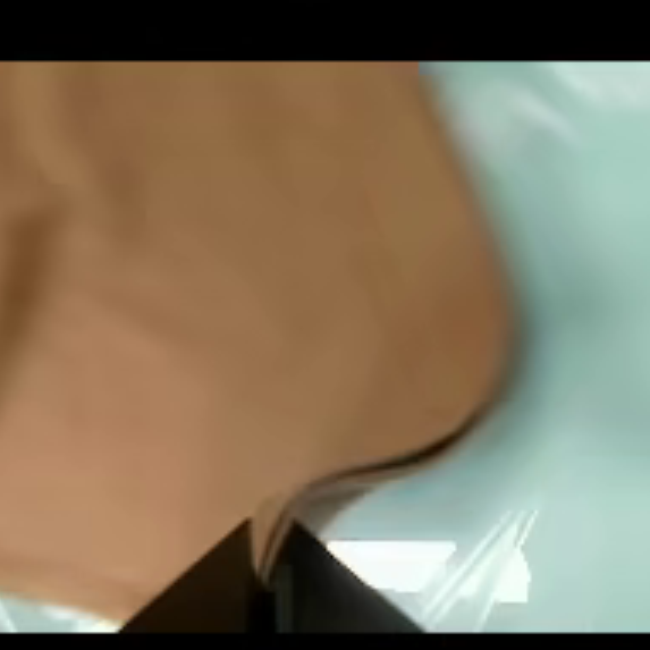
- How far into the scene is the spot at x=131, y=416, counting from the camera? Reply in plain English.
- It's roughly 10.5 inches from the lens.
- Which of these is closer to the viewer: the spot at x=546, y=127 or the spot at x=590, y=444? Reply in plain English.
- I'd say the spot at x=546, y=127.
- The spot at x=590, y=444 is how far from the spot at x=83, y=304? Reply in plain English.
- Roughly 6.4 inches.
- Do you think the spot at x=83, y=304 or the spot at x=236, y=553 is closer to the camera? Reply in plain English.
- the spot at x=236, y=553
